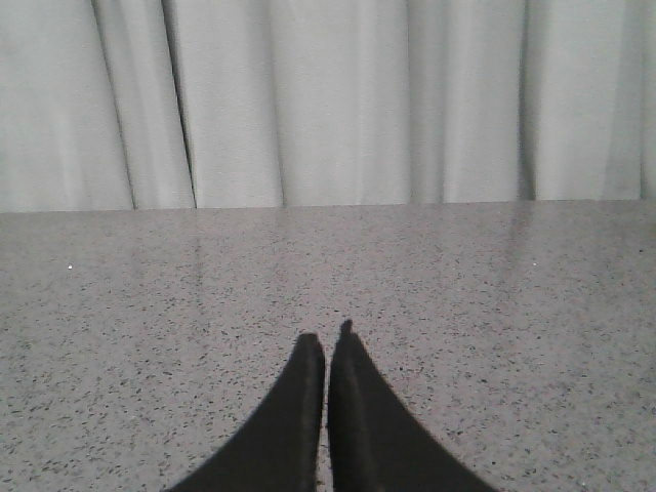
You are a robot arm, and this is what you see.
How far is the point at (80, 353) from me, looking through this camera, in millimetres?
321 millimetres

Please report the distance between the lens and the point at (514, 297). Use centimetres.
38.0 centimetres

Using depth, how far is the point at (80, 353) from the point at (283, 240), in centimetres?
22.5 centimetres

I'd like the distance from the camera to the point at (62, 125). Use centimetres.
57.9 centimetres

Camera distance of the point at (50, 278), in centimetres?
43.3 centimetres

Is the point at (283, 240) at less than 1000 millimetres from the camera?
yes

